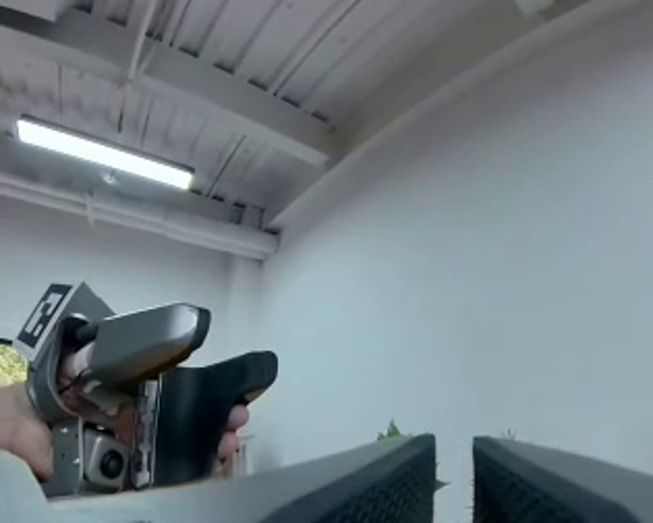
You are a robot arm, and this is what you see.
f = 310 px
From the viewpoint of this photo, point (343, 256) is 2.21 meters away.
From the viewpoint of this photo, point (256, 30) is 1.77 meters away.
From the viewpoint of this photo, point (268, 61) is 1.98 meters away.
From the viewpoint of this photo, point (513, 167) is 1.13 meters away.
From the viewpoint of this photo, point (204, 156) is 3.14 meters away.
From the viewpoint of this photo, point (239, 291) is 3.63 meters away.
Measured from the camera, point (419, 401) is 1.37 meters away.
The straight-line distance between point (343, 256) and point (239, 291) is 1.82 meters.
